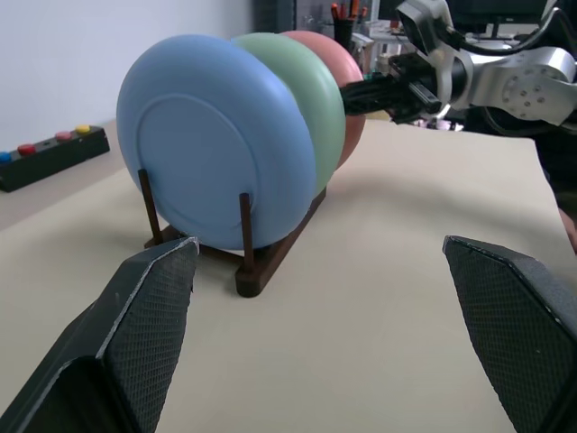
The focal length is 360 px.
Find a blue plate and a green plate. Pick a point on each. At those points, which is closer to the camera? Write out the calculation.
Blue plate: at (215, 128), depth ≈ 25.1 cm
Green plate: at (311, 83), depth ≈ 29.6 cm
Compare the depths: 25.1 < 29.6
Closer: blue plate
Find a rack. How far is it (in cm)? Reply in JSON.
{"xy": [259, 263], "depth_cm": 31.6}
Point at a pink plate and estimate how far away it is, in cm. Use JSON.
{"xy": [339, 62], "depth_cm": 38.0}
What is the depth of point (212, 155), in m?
0.265
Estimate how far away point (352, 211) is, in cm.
42.6
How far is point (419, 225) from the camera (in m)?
0.400
